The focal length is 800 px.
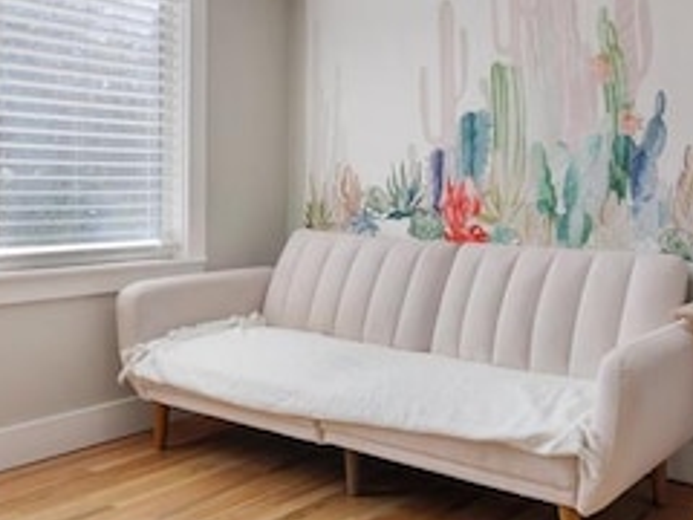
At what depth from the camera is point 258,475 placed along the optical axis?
3.19 m

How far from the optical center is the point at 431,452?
2.52 meters

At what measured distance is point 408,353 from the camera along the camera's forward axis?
3.20m

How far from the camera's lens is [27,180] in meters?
3.40

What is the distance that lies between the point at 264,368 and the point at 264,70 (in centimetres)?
171

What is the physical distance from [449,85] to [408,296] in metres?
0.95

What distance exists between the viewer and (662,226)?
2.87 metres

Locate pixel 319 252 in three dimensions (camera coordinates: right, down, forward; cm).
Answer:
(-10, -4, 373)

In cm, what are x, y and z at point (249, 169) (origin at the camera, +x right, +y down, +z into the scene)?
(-45, -46, 407)

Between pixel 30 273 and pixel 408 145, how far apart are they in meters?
1.62

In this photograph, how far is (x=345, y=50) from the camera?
12.9 feet

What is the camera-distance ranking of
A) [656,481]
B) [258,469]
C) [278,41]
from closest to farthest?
[656,481]
[258,469]
[278,41]

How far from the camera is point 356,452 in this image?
283cm

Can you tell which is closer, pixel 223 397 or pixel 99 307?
pixel 223 397

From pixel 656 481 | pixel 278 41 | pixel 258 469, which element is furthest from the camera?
pixel 278 41

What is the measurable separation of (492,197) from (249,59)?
1455 mm

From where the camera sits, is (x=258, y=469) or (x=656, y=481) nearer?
(x=656, y=481)

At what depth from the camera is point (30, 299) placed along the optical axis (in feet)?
11.0

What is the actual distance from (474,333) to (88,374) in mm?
1622

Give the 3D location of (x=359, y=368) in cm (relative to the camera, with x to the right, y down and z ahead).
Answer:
(7, 38, 296)

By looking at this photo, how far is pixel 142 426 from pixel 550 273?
1.94 m

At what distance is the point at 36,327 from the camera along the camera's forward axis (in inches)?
134
